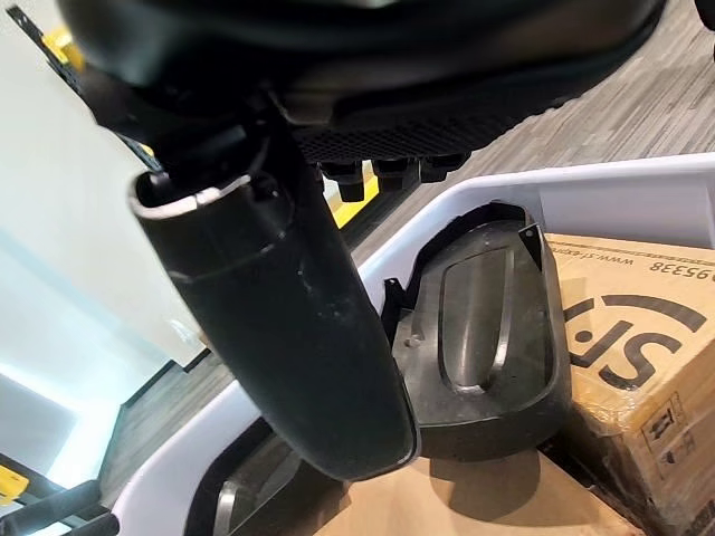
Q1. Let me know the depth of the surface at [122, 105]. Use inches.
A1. Approximately 1.9 inches.

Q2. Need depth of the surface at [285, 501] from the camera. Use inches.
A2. Somewhere near 11.5 inches.

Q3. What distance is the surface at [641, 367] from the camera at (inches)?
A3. Maybe 7.7 inches.

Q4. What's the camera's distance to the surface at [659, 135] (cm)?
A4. The depth is 100.2 centimeters.

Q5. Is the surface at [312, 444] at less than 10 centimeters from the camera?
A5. Yep.

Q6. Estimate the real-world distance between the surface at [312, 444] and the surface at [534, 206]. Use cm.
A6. Around 33.5 centimeters.

